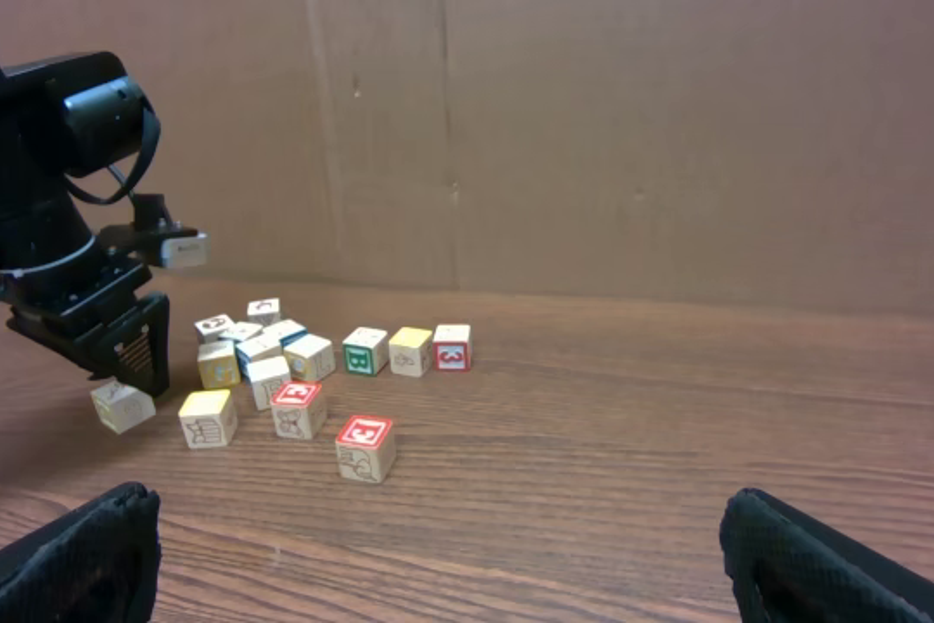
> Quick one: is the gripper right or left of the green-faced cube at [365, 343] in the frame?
Right.
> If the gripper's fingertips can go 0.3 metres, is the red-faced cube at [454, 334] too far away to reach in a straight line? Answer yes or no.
Yes.
